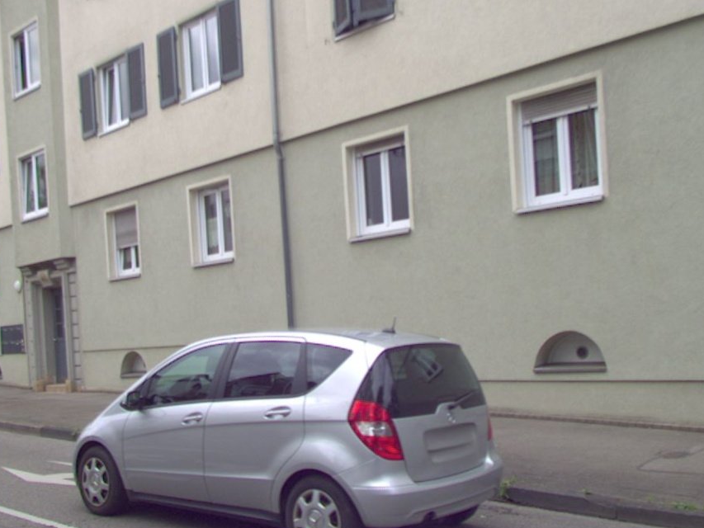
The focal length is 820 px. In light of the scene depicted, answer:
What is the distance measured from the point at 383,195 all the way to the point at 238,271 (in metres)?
3.23

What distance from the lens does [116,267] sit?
1719 cm

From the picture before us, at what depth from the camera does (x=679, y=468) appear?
7.56m

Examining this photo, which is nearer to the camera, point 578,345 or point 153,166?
point 578,345

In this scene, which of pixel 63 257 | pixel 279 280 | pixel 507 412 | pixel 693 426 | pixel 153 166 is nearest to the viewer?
pixel 507 412

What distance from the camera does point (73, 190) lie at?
17.9 meters

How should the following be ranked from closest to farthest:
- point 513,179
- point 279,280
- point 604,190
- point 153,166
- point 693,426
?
point 693,426
point 604,190
point 513,179
point 279,280
point 153,166

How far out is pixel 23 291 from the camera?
19625 millimetres

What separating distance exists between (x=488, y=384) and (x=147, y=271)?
12329 millimetres

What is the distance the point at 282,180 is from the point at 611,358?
6.04 m

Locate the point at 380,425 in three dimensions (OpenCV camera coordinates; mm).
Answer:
(169, 981, 5129)

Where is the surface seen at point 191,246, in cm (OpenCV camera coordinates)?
(-302, -32, 1525)

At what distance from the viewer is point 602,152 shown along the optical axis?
10162 millimetres

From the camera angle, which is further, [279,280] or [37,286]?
[37,286]

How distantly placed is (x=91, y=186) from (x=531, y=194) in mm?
10182

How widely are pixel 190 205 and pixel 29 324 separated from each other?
269 inches

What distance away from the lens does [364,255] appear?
1253 cm

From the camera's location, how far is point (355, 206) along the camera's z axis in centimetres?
1283

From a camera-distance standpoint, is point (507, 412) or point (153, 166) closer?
point (507, 412)

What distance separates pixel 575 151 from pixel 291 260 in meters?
4.80

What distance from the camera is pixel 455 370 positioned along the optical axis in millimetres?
5012

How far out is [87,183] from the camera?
57.2 ft

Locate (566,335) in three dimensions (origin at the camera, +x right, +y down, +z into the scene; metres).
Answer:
(2.72, 0.90, 10.76)
